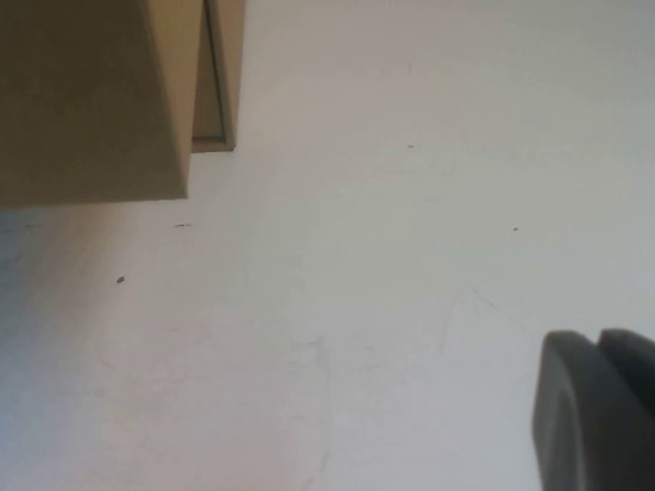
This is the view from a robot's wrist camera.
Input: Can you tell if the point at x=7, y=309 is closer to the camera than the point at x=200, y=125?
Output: yes
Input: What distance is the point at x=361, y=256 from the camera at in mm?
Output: 349 millimeters
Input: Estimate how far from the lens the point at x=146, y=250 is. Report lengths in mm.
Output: 358 millimeters
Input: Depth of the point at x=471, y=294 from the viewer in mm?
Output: 326 millimeters
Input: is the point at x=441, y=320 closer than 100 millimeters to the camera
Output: no
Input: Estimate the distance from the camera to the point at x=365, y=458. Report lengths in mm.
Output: 263 millimeters
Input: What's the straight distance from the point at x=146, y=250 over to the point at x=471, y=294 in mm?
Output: 160 millimeters
